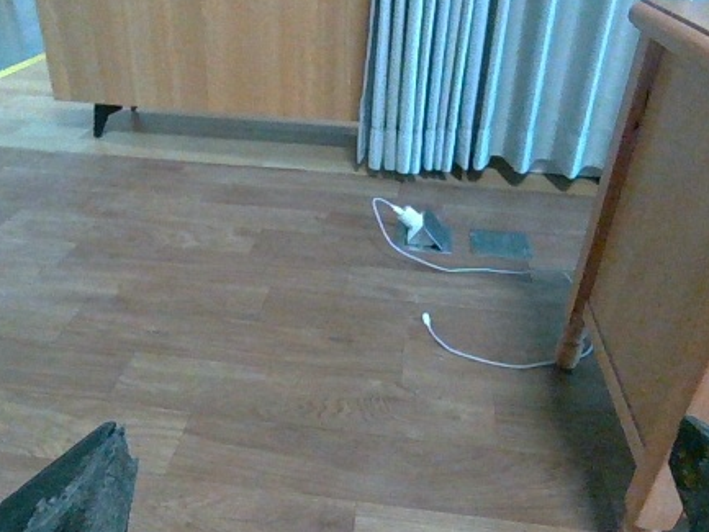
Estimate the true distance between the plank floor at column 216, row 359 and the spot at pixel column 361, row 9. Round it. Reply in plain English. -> The estimated distance from the spot at pixel column 361, row 9 to the plank floor at column 216, row 359 is 101 cm.
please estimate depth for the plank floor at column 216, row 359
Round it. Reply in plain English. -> Measured from the camera, the plank floor at column 216, row 359 is 102 cm away.
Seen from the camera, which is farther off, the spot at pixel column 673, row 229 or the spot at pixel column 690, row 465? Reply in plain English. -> Between the spot at pixel column 673, row 229 and the spot at pixel column 690, row 465, the one lying at greater depth is the spot at pixel column 673, row 229.
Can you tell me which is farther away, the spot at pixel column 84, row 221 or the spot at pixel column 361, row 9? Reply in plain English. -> Of the pair the spot at pixel column 84, row 221 and the spot at pixel column 361, row 9, the one farther out is the spot at pixel column 361, row 9.
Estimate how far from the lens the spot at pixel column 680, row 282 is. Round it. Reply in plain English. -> The spot at pixel column 680, row 282 appears at a camera distance of 64 cm.
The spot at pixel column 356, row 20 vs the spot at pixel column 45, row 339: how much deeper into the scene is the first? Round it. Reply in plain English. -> The distance from the camera to the spot at pixel column 356, row 20 minus the distance to the spot at pixel column 45, row 339 comes out to 62 cm.
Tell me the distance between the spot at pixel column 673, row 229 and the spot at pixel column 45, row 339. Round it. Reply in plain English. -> The real-world distance between the spot at pixel column 673, row 229 and the spot at pixel column 45, row 339 is approximately 91 cm.
